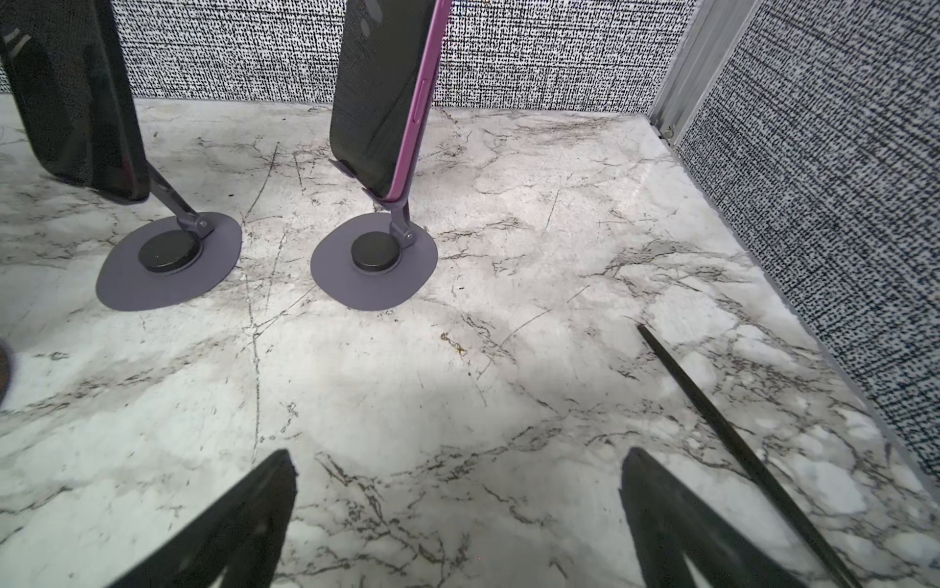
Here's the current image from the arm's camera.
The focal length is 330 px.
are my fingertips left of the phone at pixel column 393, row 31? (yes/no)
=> no
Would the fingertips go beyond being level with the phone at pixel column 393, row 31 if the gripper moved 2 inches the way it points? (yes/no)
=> no
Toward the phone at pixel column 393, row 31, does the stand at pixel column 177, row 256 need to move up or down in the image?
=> up
